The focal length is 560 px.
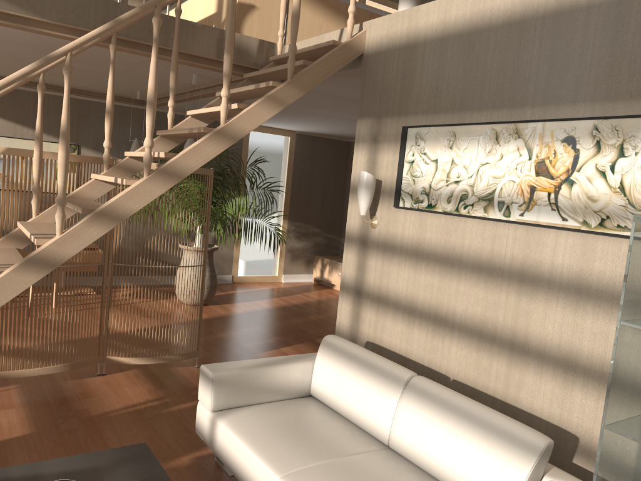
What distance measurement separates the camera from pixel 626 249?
224 centimetres

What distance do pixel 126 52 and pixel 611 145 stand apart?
3.21 m

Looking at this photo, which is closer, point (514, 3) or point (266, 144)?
point (514, 3)

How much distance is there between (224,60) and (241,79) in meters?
1.83

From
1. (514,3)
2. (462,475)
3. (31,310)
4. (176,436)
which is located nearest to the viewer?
(462,475)

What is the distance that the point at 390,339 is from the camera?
339cm

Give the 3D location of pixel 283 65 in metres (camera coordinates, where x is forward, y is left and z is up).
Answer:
(3.72, 0.25, 1.17)

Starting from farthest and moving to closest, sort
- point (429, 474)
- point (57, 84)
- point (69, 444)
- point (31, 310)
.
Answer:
point (57, 84)
point (31, 310)
point (69, 444)
point (429, 474)

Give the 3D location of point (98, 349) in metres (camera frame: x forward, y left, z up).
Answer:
(4.21, 1.68, -0.83)

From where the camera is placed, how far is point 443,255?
10.0 ft

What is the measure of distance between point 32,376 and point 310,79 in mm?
2758

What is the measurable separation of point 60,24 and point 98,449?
267 cm

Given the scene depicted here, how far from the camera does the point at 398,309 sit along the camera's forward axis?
334cm

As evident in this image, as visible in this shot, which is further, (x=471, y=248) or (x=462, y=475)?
(x=471, y=248)

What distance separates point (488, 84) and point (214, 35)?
7.48 ft

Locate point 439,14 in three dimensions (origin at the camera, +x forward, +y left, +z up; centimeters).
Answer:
(313, -67, 128)

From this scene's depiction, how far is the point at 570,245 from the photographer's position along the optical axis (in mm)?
2440

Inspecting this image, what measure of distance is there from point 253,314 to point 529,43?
15.4ft

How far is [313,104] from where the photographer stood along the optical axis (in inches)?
222

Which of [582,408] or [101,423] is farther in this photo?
[101,423]

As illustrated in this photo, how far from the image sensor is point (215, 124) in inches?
313

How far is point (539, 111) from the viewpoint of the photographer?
2.58m

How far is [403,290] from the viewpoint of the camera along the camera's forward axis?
331 centimetres
